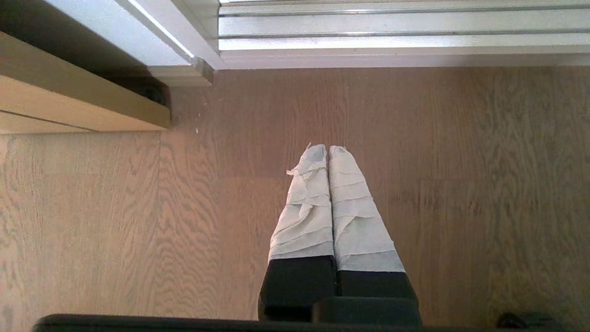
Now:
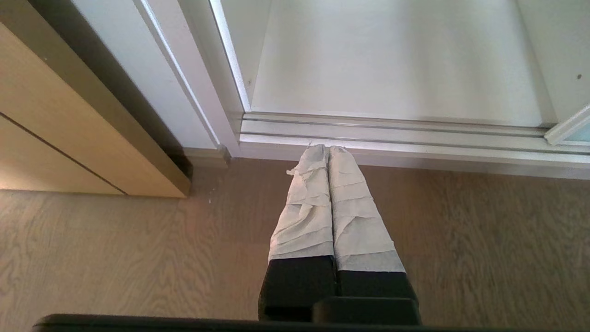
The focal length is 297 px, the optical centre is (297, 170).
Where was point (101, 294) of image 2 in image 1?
[103, 240]
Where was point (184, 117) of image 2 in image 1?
[129, 29]
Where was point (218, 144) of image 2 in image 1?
[192, 57]
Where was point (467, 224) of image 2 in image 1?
[515, 138]
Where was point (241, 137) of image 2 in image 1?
[221, 44]
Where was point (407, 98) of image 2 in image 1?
out of view
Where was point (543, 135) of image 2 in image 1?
out of view
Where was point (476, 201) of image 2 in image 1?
[531, 107]
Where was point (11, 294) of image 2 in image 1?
[14, 245]
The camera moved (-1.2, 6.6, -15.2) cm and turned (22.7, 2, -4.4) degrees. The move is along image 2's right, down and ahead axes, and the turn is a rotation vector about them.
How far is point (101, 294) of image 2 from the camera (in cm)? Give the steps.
Same point in image 1: (103, 240)
Lens distortion: small
Without the rotation = (103, 240) rotated by (-22.7, -2, 4.4) degrees = (37, 369)
Parallax in y = 369 - 294 = 75 px
Pixels from centre = 369 - 170 = 199 px
Depth = (focal length * move down - pixels from centre * move ahead) / parallax = (297 * 6.6 - 199 * (-15.2)) / 75 = (1960.2 - (-3024.8)) / 75 = 4985 / 75 = 66.5 cm
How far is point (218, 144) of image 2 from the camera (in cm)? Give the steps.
Same point in image 1: (192, 57)
Lens distortion: small
Without the rotation = (192, 57) rotated by (-22.7, -2, 4.4) degrees = (192, 172)
Parallax in y = 172 - 144 = 28 px
Pixels from centre = 172 - 170 = 2 px
Depth = (focal length * move down - pixels from centre * move ahead) / parallax = (297 * 6.6 - 2 * (-15.2)) / 28 = (1960.2 - (-30.4)) / 28 = 1990.6 / 28 = 71.1 cm
